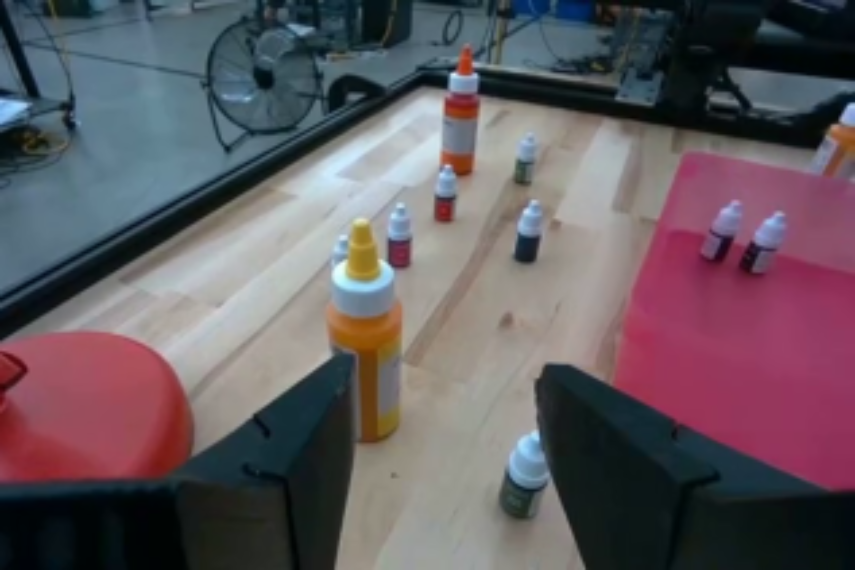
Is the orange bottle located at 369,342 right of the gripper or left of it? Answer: left
